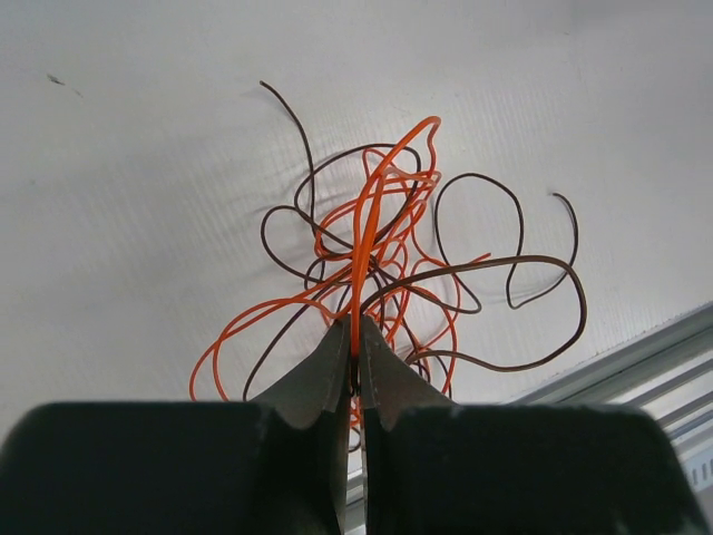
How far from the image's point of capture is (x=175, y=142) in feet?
0.743

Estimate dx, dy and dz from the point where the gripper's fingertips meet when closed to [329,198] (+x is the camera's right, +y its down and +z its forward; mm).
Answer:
(-7, -62, 99)

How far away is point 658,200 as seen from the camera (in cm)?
30.1

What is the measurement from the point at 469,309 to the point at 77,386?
0.765ft

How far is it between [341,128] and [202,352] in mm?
149

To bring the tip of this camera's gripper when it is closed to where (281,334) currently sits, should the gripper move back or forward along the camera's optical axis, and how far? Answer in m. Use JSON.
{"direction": "forward", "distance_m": 0.108}

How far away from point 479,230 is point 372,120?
0.095m

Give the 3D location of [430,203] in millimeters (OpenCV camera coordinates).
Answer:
(52, -45, 263)

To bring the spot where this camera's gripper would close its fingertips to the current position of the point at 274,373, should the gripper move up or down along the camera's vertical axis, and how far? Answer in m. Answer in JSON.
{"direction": "down", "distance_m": 0.040}

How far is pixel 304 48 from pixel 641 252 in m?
0.267

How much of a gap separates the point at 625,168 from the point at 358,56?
0.197 m

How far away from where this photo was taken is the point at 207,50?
222mm

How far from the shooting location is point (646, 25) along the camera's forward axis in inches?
10.79

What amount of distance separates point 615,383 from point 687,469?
1.152 feet

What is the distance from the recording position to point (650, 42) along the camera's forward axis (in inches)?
10.90

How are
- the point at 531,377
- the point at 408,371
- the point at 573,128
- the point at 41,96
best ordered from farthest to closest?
the point at 531,377 > the point at 573,128 > the point at 41,96 > the point at 408,371

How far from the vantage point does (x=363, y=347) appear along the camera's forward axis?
0.370 ft

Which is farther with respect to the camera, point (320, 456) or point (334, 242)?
point (334, 242)

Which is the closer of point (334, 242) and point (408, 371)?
point (408, 371)

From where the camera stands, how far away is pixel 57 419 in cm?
3.4

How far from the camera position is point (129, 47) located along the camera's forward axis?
21.5 centimetres

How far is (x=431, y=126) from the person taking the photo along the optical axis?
254 mm

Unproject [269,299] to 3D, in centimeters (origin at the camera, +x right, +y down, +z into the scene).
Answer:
(-4.4, 1.2, 25.2)

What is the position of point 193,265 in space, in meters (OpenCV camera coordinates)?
(-0.083, -0.007, 0.239)

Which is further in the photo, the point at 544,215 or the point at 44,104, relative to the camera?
the point at 544,215

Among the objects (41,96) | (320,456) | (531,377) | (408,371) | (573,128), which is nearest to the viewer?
(320,456)

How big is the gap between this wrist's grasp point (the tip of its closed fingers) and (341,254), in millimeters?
109
